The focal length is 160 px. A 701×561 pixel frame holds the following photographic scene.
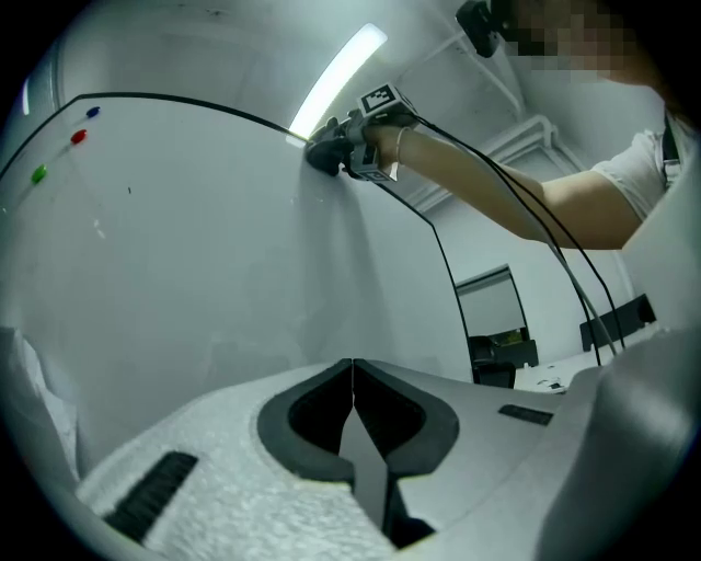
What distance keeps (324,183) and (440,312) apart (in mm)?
398

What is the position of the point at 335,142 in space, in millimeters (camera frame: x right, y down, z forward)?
(-29, -258, 250)

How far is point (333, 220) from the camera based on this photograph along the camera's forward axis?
0.249 metres

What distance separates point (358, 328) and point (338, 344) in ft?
0.126

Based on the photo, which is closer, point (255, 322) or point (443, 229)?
point (255, 322)

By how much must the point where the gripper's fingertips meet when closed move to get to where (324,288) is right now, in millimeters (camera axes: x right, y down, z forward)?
(-41, -46, 89)

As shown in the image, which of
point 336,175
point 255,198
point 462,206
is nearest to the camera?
point 255,198

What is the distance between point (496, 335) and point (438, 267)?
171.0 centimetres

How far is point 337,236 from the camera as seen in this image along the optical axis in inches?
9.61

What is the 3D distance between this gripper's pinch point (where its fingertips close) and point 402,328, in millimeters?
180

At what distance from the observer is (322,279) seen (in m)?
0.200

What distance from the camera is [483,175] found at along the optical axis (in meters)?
0.168

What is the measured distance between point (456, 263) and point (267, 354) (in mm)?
2108

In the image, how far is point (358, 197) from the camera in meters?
0.323

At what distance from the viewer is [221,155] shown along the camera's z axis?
15.4 cm

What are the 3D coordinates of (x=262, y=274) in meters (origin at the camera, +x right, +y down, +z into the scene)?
(-0.089, -0.008, 0.154)

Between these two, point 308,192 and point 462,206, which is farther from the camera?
point 462,206

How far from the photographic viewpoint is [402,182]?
80.96 inches

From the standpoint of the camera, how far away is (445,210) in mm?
1879

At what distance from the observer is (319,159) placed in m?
0.264

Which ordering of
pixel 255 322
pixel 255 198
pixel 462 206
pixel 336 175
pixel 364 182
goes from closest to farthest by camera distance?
pixel 255 322 < pixel 255 198 < pixel 336 175 < pixel 364 182 < pixel 462 206

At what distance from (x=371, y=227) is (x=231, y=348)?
0.961ft

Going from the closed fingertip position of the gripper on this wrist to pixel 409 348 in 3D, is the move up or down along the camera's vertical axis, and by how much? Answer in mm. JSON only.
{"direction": "down", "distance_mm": 60}

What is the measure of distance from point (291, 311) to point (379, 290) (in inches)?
5.83

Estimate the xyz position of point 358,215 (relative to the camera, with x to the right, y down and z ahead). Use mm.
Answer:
(14, -128, 300)

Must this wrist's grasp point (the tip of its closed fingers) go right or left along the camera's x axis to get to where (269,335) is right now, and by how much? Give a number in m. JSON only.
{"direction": "left", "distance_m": 0.085}
